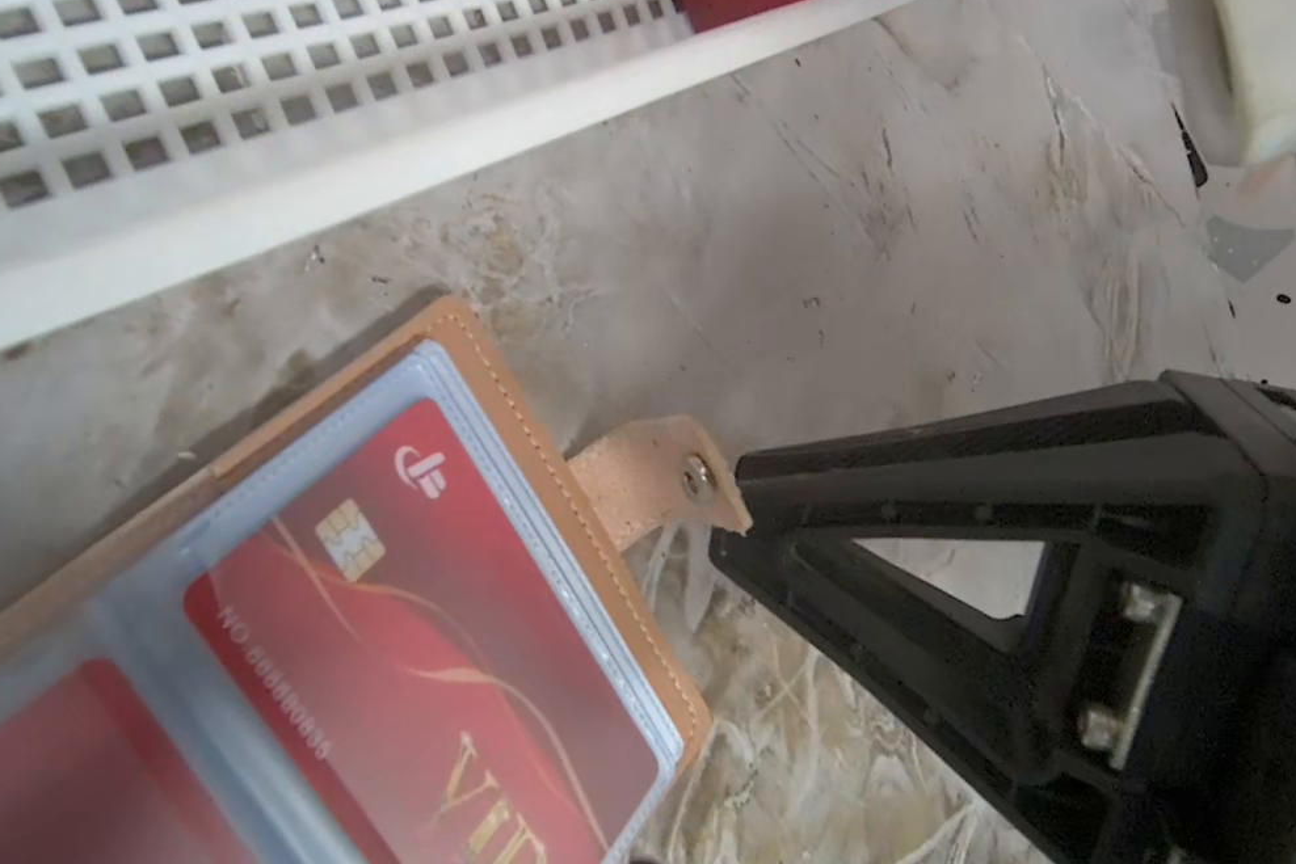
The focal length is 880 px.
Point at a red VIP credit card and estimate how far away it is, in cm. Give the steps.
Location: (387, 624)
Endpoints: (324, 802), (573, 621)
Apparent size = √((573 - 324)² + (802 - 621)²) = 308 px
True size ≈ 5.3 cm
Depth = focal length × true size / apparent size = 880 × 5.3 / 308 = 15.1 cm
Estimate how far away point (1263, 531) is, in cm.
11.6
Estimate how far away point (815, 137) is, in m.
0.257
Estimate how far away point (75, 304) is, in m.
0.097
